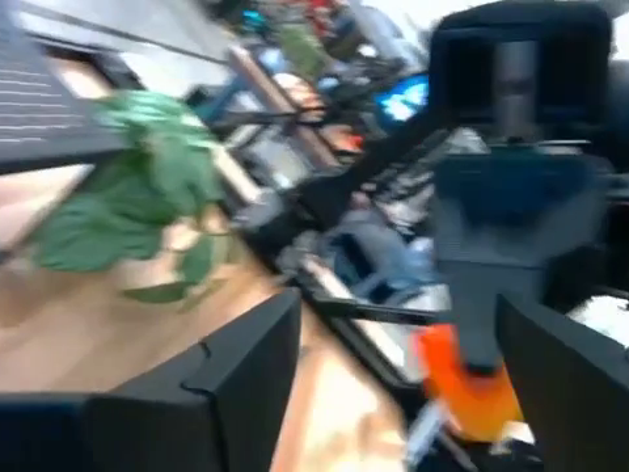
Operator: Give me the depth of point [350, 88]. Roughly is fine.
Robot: 169 cm
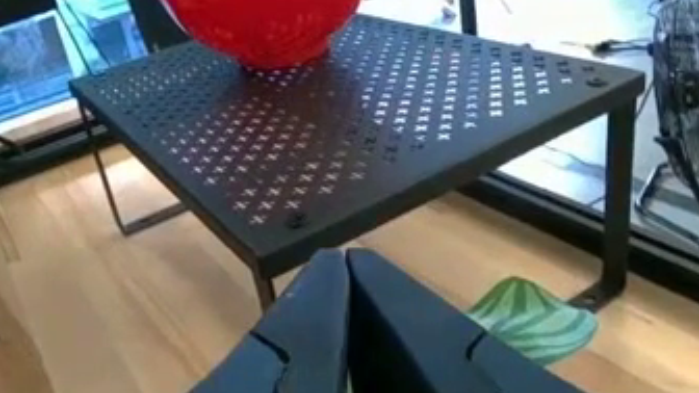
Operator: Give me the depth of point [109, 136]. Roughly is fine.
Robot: 72 cm
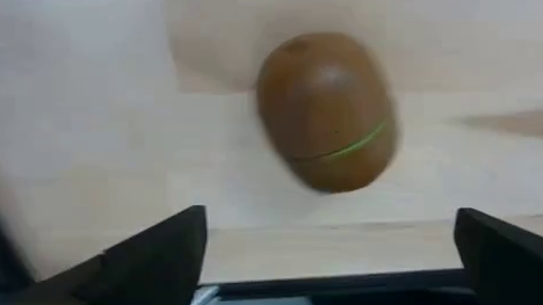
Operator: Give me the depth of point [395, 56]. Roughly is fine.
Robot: 17 cm
